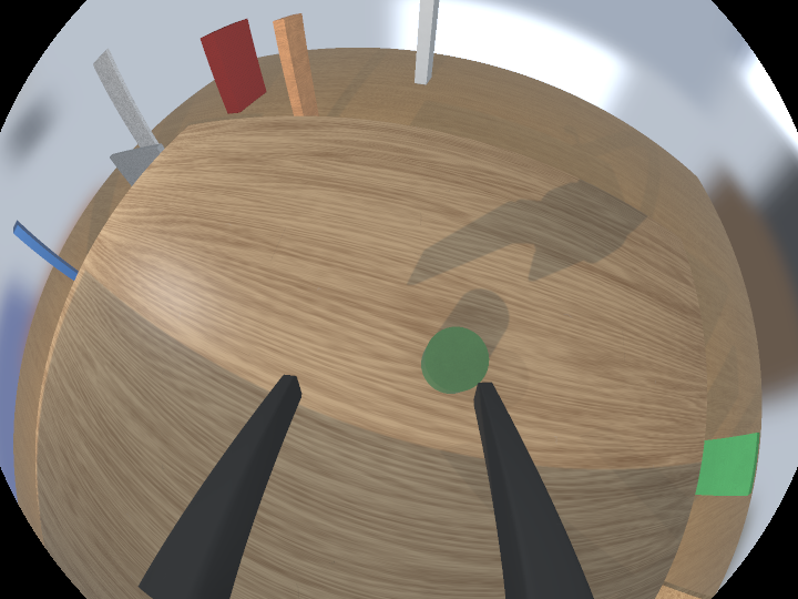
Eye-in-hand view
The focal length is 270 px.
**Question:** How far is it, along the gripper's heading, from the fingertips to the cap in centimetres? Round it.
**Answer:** 4cm.

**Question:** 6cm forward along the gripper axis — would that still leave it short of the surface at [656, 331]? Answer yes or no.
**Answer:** Yes.

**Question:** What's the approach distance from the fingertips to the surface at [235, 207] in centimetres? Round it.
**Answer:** 16cm.

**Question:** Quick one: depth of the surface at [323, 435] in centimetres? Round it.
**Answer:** 16cm.

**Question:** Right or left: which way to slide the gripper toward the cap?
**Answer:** Right.

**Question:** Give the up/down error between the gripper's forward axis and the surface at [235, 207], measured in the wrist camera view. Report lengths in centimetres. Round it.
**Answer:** 7cm up.

